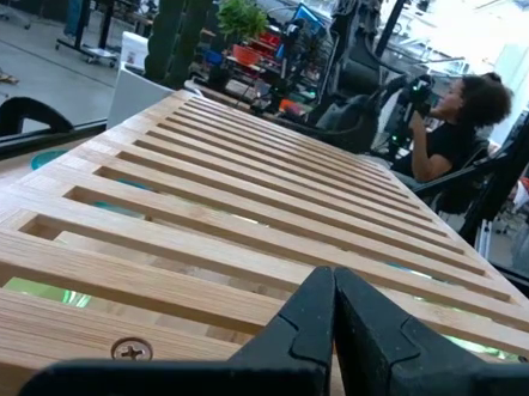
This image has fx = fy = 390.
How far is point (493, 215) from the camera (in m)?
0.777
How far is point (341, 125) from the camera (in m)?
0.542
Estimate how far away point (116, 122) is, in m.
0.596
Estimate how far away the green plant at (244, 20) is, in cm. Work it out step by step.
Actual span ≈ 22.5 cm
Endpoints: (219, 20), (267, 20)
Span in pixels = 267 - 219 = 48 px
Depth = focal length * actual span / span in pixels = 390 * 22.5 / 48 = 182.8 cm
